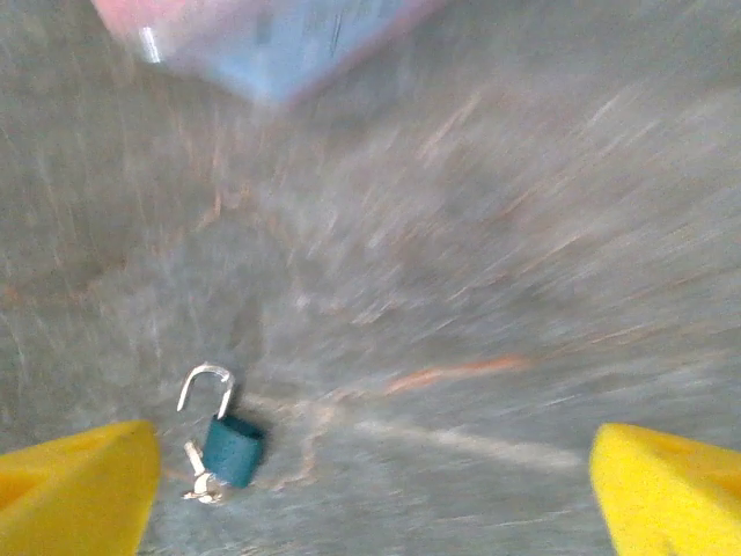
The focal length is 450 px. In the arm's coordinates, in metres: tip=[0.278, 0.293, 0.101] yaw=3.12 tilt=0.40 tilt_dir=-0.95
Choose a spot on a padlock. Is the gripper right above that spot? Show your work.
Padlock: pixel (233, 450)
Spot straight below the gripper: (430, 335)
Error right in the picture ≈ -0.081 m
Error up in the picture ≈ -0.052 m
Picture right, in the arm's axes = (cos(yaw), sin(yaw)) = (cos(3.12), sin(3.12)) = (-1.000, 0.022)
Picture up, in the arm's axes = (-sin(yaw), cos(yaw)) = (-0.022, -1.000)
Move = error right × picture right + error up × picture up = -0.081 × (-1.000, 0.022) + (-0.052) × (-0.022, -1.000) = (0.082, 0.050) m
New position = tip + move = (0.278, 0.293) + (0.082, 0.050) = (0.360, 0.343) m
Distance to move = √(0.082² + 0.050²) = 0.096 m
Lined up (within 0.02 m)? 0.096 ≥ 0.02, so no
